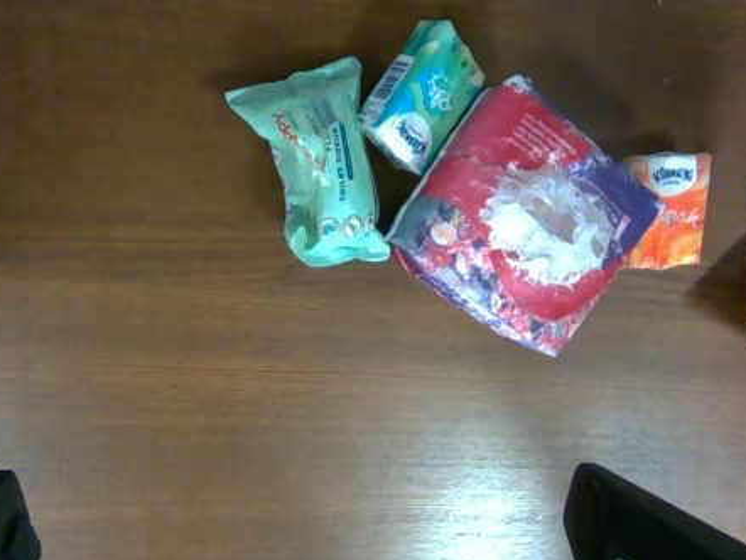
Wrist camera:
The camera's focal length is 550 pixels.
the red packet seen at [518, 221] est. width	5.2 in
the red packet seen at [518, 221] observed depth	12.4 in
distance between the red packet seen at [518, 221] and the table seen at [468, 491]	8.5 in
